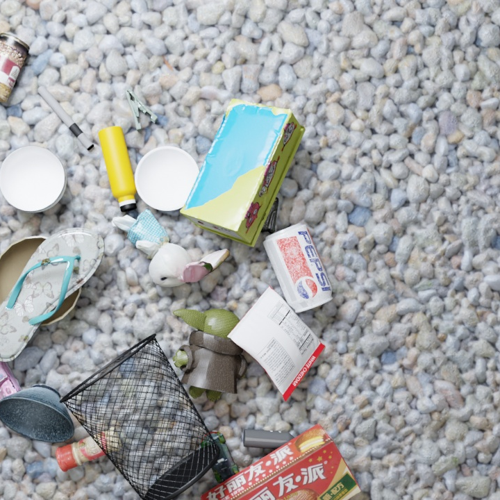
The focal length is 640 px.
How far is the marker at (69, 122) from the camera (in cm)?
112.3
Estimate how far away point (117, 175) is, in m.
1.081
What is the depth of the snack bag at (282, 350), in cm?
105.7
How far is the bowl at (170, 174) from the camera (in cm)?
110.0
